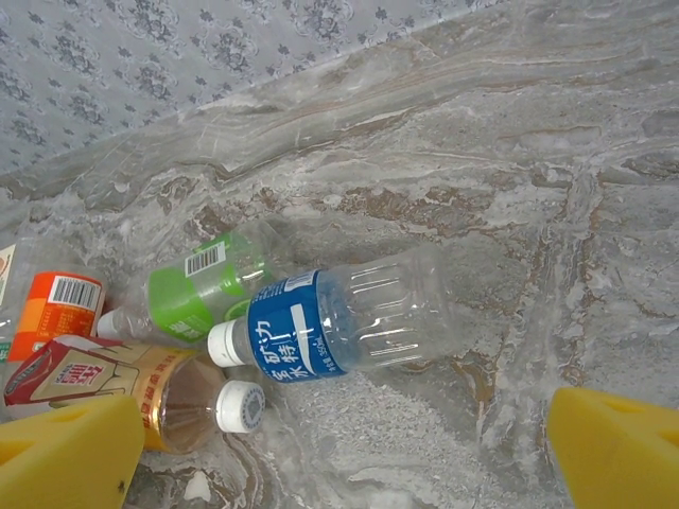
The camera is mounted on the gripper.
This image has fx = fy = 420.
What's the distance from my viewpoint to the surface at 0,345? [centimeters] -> From the viewpoint of this photo, the surface at 0,345 is 35.7 cm away.
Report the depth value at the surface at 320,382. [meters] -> The depth of the surface at 320,382 is 0.278 m.
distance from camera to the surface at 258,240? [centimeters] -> The z-distance from the camera to the surface at 258,240 is 28.8 cm.
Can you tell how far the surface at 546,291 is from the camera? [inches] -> From the lens, the surface at 546,291 is about 9.9 in away.
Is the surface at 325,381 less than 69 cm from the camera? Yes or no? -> yes
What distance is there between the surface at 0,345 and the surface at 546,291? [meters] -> Straight-line distance, the surface at 0,345 to the surface at 546,291: 0.439 m.
